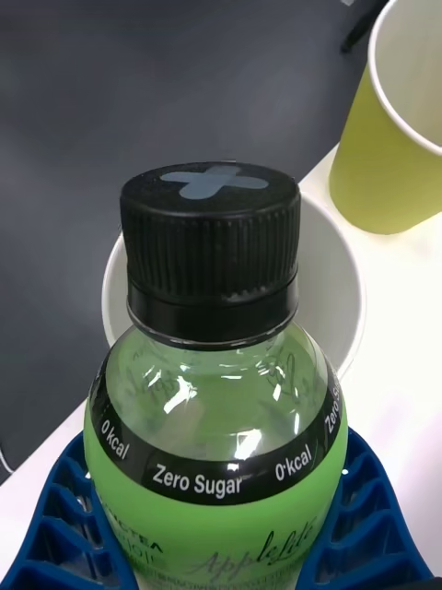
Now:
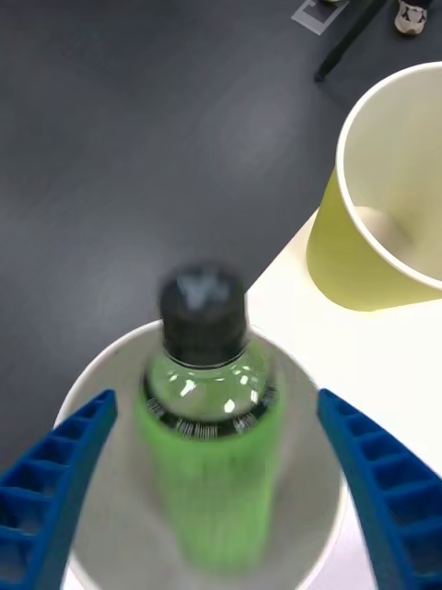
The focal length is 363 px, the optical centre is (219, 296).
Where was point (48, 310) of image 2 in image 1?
[71, 264]
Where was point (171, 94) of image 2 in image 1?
[198, 61]
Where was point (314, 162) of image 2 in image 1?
[336, 132]
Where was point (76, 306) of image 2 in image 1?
[99, 262]
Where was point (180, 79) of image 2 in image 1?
[207, 46]
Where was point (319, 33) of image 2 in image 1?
[348, 4]
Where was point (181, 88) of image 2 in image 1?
[208, 55]
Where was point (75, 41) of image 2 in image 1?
[106, 6]
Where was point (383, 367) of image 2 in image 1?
[397, 288]
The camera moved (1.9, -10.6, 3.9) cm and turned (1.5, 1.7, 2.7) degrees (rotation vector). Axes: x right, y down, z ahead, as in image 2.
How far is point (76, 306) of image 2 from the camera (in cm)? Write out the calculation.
Same point in image 1: (99, 262)
Lens distortion: small
Without the rotation = (99, 262) rotated by (-1.5, -1.7, -2.7) degrees = (86, 277)
Disparity in y = 277 - 306 = -29 px
Pixels from centre = 277 - 296 = -19 px
Depth = (focal length * move down - pixels from centre * move ahead) / disparity = (363 * (-10.6) - (-19) * 3.9) / (-29) = (-3847.8 - (-74.1)) / (-29) = -3773.7 / (-29) = 130.1 cm
